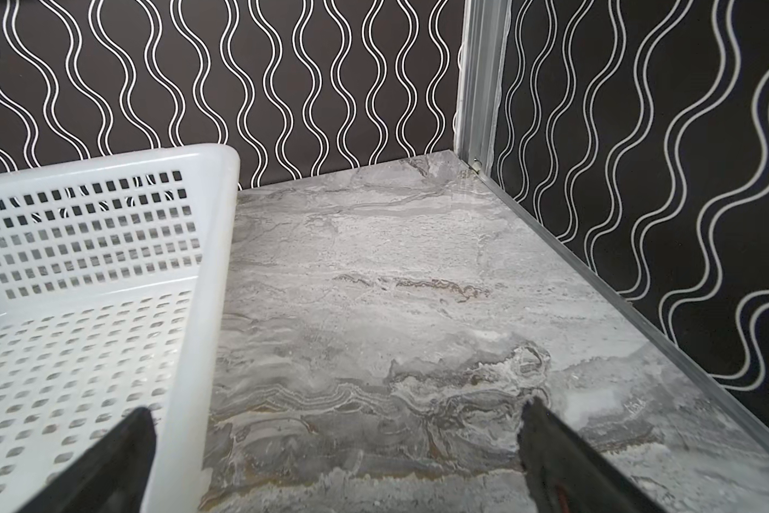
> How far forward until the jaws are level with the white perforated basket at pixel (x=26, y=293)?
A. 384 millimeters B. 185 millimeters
B.
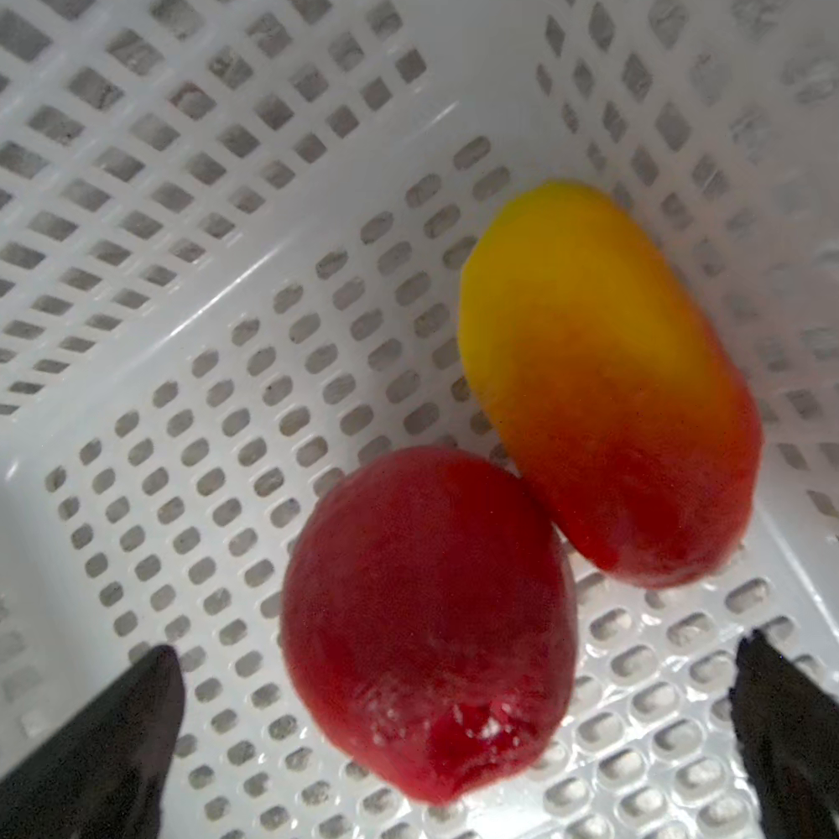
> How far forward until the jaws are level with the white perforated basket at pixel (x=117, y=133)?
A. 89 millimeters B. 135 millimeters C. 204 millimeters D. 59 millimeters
D.
